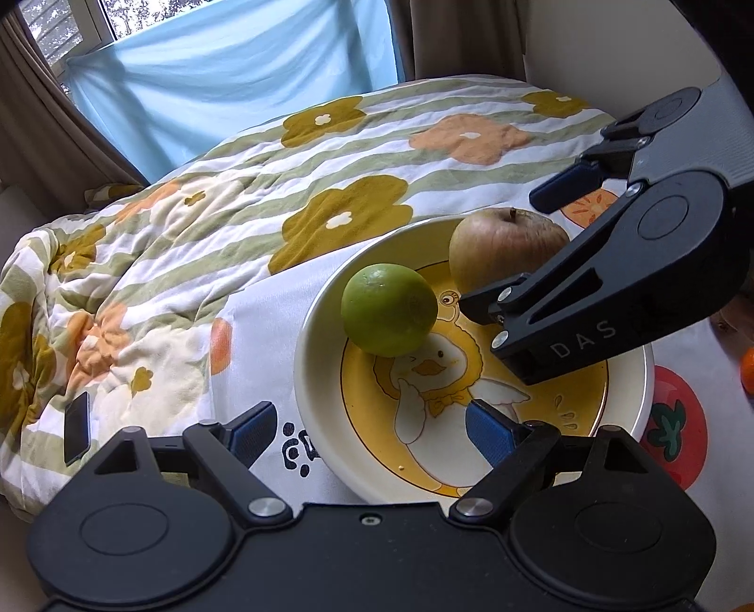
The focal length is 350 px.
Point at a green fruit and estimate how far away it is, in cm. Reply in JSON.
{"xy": [389, 307], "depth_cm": 18.0}
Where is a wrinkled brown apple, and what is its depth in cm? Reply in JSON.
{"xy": [495, 245], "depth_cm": 16.5}
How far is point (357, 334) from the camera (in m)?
0.188
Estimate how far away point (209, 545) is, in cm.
4.7
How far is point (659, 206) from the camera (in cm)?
7.4
